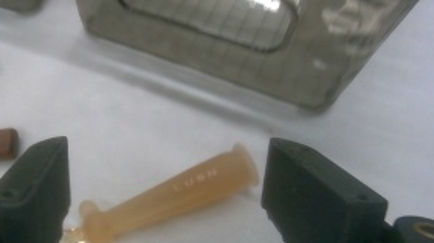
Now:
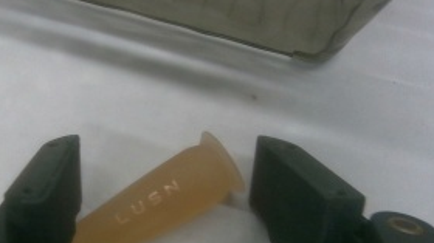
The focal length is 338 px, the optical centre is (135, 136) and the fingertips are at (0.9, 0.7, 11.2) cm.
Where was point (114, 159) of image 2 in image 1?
[171, 159]
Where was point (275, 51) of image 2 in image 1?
[287, 102]
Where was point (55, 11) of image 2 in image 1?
[140, 63]
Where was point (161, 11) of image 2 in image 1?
[211, 70]
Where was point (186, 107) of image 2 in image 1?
[223, 132]
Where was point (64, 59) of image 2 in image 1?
[143, 93]
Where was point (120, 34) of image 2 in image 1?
[182, 82]
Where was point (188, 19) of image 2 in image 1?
[229, 76]
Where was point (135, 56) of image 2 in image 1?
[191, 96]
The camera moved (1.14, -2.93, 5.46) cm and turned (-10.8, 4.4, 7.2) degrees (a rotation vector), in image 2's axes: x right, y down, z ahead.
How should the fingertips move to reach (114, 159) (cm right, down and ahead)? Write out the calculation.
Same point in image 1: (171, 159)
Lens distortion: small
With the camera's turn undone = (171, 159) rotated by (10.8, -4.4, -7.2) degrees = (144, 92)
Disparity in y = 92 - 159 = -67 px
Pixels from centre = 92 - 136 = -44 px
Depth = (focal length · move down - pixels from centre · move ahead) / disparity = (338 · (-2.93) - (-44) · 5.46) / (-67) = (-990.34 - (-240.24)) / (-67) = -750.1 / (-67) = 11.2 cm
Right of the camera = (x - centre x) · depth / focal length = (114 - 135) · 11.2 / 338 = -0.7 cm
Down from the camera = (y - centre y) · depth / focal length = (159 - 136) · 11.2 / 338 = 0.8 cm
Offset = (right, down, depth) - fingertips = (-0.7, 0.8, 11.2) - (0.9, 0.7, 11.2) = (-1.6, 0.1, 0.0) cm
Would closing now pinch that exact spot? yes
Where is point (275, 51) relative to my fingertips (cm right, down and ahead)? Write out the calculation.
Same point in image 1: (287, 102)
Lens distortion: small
With the camera's turn undone = (287, 102) rotated by (10.8, -4.4, -7.2) degrees = (253, 20)
Disparity in y = 20 - 51 = -31 px
Pixels from centre = 20 - 136 = -116 px
Depth = (focal length · move down - pixels from centre · move ahead) / disparity = (338 · (-2.93) - (-116) · 5.46) / (-31) = (-990.34 - (-633.36)) / (-31) = -356.98 / (-31) = 11.5 cm
Right of the camera = (x - centre x) · depth / focal length = (275 - 135) · 11.5 / 338 = 4.8 cm
Down from the camera = (y - centre y) · depth / focal length = (51 - 136) · 11.5 / 338 = -2.9 cm
Offset = (right, down, depth) - fingertips = (4.8, -2.9, 11.5) - (0.9, 0.7, 11.2) = (3.9, -3.6, 0.3) cm
Would closing now pinch that exact spot? no
